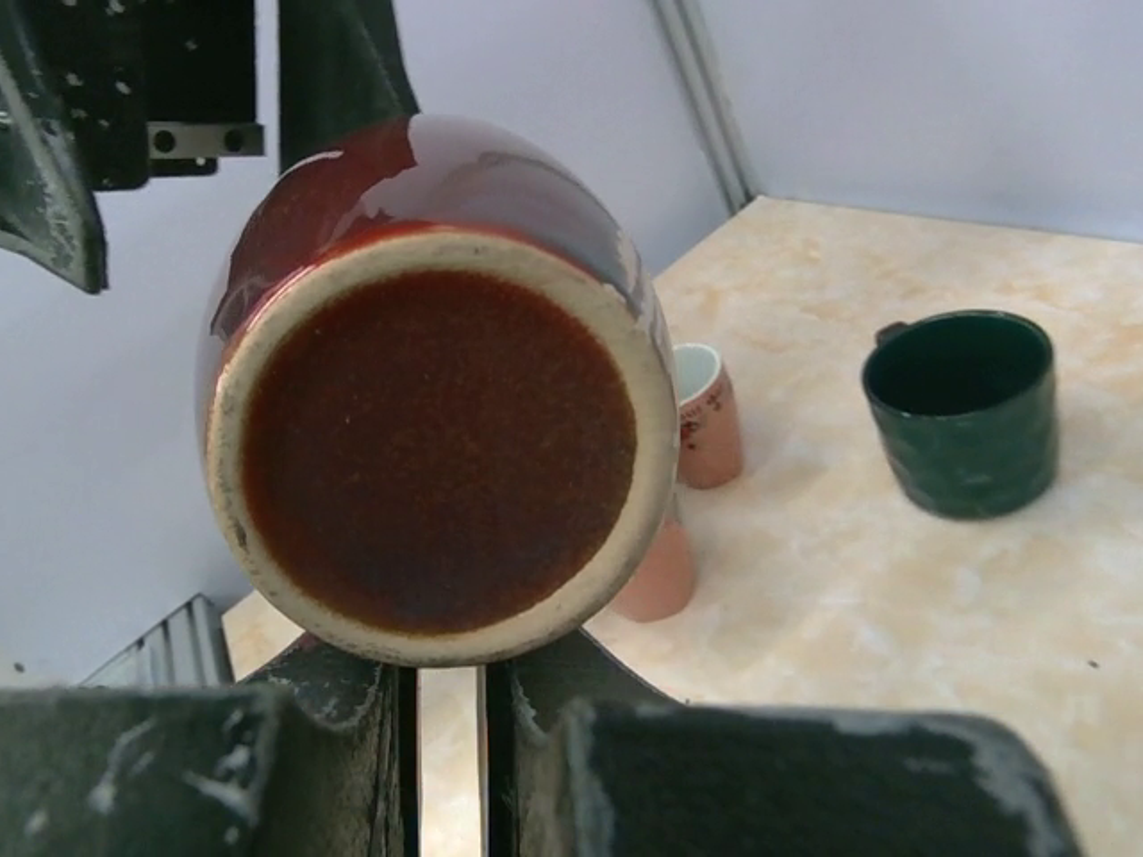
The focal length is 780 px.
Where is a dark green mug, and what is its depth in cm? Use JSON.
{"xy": [959, 382], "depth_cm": 44.6}
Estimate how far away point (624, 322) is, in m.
0.071
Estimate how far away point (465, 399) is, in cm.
7.3
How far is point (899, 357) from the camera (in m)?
0.444
